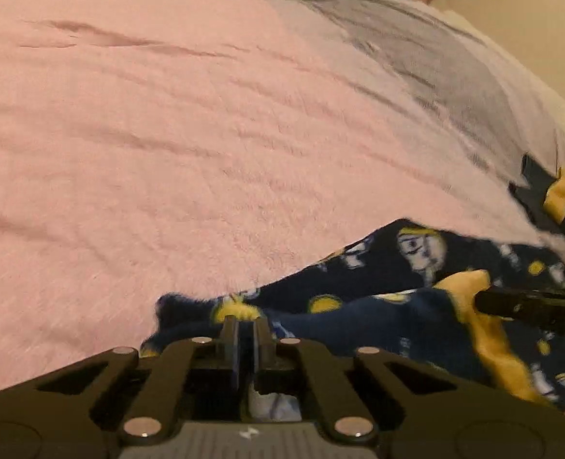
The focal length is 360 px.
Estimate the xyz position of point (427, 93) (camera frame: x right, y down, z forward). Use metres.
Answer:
(0.338, -0.316, 0.747)

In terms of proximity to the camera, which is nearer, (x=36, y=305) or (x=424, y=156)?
(x=36, y=305)

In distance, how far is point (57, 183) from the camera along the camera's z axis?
9.95 inches

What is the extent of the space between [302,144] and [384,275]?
0.663 feet

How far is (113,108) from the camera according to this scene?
0.339 metres

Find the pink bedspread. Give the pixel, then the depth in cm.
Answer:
(111, 145), 30.4 cm

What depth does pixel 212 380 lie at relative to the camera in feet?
0.298

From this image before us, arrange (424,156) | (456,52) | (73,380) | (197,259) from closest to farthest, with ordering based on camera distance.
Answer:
1. (73,380)
2. (197,259)
3. (424,156)
4. (456,52)

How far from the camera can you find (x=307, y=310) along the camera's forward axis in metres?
0.236

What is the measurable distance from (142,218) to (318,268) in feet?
0.462

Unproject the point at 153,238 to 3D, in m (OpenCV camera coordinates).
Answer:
(-0.095, 0.006, 0.256)

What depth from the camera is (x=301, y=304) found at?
23.9 cm

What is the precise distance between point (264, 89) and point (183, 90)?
0.405 ft

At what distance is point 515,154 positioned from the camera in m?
0.758

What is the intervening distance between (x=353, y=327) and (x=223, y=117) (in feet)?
0.941

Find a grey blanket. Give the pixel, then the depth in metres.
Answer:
(449, 63), 0.795 metres

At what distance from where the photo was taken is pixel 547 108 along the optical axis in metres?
0.850

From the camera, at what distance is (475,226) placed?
470 mm

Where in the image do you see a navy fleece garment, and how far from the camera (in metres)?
(391, 300), 0.233 metres

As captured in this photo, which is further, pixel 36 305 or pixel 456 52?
pixel 456 52
